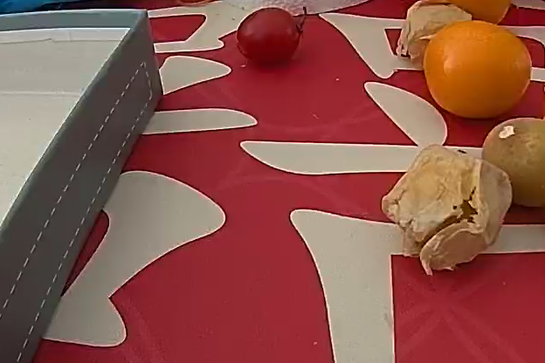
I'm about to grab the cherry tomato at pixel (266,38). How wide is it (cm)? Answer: 2.3 cm
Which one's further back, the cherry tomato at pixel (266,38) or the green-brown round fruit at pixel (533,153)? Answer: the cherry tomato
